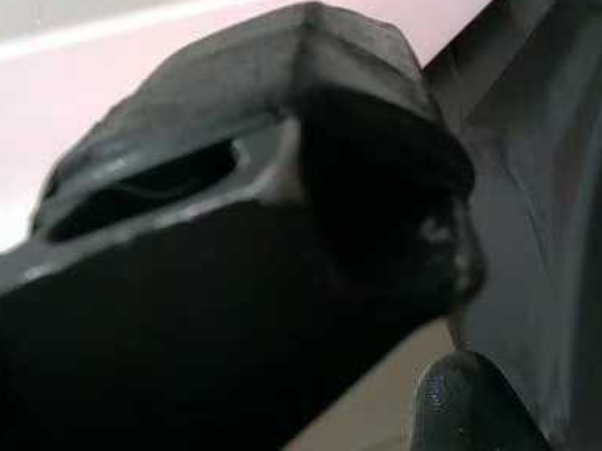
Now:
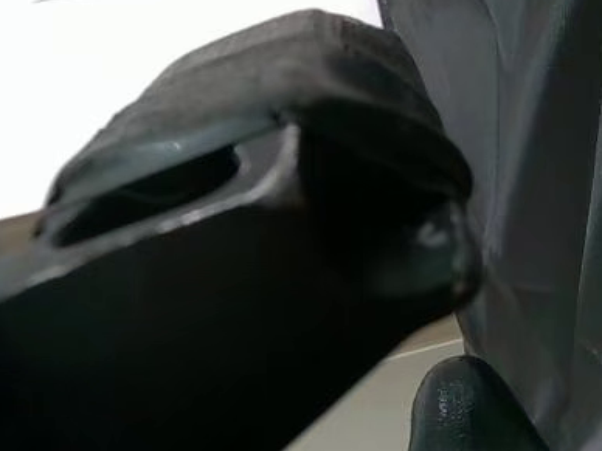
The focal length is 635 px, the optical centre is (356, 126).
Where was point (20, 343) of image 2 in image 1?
on the gripper
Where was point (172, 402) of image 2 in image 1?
on the gripper
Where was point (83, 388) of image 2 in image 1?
on the gripper
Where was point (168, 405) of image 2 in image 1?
on the gripper
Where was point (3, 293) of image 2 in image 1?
on the gripper
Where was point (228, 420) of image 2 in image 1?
on the gripper
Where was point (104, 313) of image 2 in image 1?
on the gripper
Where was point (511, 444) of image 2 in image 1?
on the gripper
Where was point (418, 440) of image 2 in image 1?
on the gripper
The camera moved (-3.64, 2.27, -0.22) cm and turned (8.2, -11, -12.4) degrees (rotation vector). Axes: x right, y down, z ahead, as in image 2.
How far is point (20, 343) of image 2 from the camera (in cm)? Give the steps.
Same point in image 1: it moves with the camera, so can't triangulate
Estimated depth ≈ 5.2 cm
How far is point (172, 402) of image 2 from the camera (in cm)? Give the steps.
Same point in image 1: it moves with the camera, so can't triangulate
Estimated depth ≈ 5.5 cm
